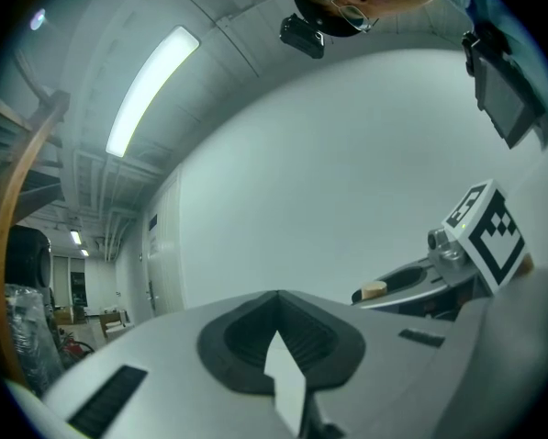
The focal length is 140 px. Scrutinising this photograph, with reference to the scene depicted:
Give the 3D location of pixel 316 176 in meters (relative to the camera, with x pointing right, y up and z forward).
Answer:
(0.148, 0.151, 0.464)

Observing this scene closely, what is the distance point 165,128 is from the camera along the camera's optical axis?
0.906m

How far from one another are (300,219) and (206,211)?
20.33 inches

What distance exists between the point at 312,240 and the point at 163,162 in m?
1.689

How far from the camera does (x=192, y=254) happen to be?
2.332 feet

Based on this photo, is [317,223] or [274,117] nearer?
[317,223]

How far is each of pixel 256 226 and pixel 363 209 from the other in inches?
15.01

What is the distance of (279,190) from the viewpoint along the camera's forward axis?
1.709 feet

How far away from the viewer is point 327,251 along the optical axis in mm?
411

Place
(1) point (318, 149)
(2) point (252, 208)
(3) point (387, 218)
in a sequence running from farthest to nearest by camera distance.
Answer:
1. (2) point (252, 208)
2. (1) point (318, 149)
3. (3) point (387, 218)

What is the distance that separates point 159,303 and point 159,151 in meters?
1.447

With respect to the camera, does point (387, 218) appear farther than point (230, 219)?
No

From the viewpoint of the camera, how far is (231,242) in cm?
58.7

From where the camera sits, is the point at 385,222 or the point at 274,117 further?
the point at 274,117

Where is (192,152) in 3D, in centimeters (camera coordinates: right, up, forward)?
(-62.0, 51.0, 91.2)

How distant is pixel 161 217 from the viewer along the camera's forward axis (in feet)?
3.293

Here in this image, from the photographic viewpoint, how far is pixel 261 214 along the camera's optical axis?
541 millimetres

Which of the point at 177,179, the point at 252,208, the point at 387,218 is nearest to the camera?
the point at 387,218

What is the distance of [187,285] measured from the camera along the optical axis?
701 millimetres

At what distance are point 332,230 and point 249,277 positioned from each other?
1.192 ft

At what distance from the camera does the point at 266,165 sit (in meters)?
0.567

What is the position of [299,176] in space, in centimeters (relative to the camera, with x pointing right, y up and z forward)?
(9.4, 15.7, 49.2)

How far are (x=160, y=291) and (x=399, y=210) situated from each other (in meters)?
1.583
